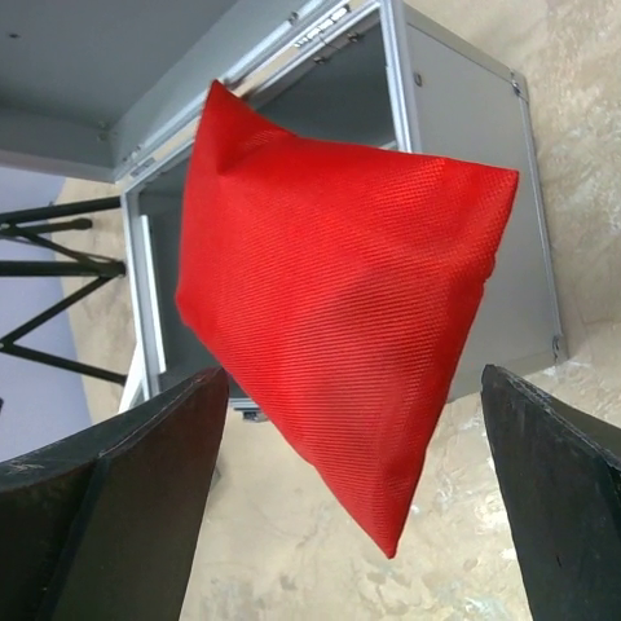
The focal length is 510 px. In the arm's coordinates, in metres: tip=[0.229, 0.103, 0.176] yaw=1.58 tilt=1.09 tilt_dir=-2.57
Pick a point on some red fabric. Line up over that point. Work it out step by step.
Red fabric: at (337, 261)
Going straight down, the gripper lands at: (389, 374)
Error right in the image: about -0.017 m
Error up in the image: about 0.035 m
Image right, in the arm's axes = (cos(yaw), sin(yaw)) = (cos(1.58), sin(1.58)) = (-0.009, 1.000)
Image up, in the arm's axes = (-sin(yaw), cos(yaw)) = (-1.000, -0.009)
Move = error right * image right + error up * image up = -0.017 * (-0.009, 1.000) + 0.035 * (-1.000, -0.009) = (-0.035, -0.017) m
Target = tip + move = (0.229, 0.103) + (-0.035, -0.017) = (0.194, 0.086) m
Distance to move = sqrt((-0.035)^2 + (-0.017)^2) = 0.039 m
Lined up before the move (within 0.02 m)? 0.039 >= 0.02, so no
